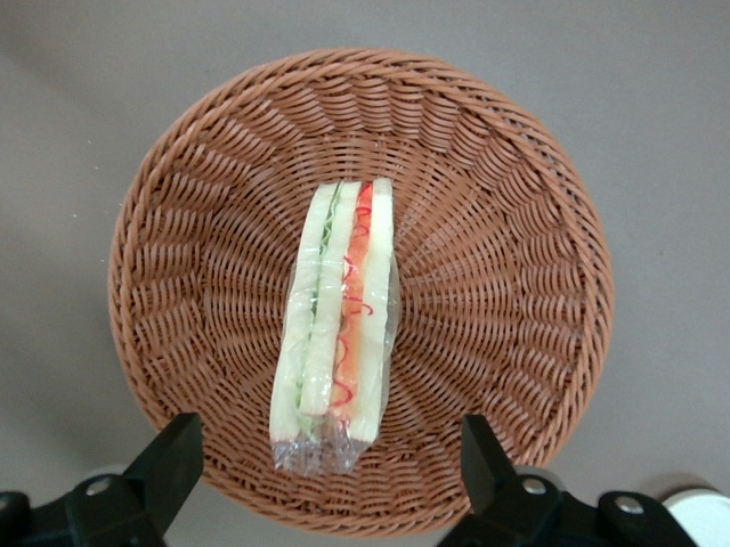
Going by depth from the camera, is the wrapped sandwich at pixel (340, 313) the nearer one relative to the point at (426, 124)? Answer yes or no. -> yes
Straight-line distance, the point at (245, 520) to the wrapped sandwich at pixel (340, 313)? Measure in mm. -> approx. 240 millimeters
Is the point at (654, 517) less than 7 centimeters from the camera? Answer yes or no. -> no
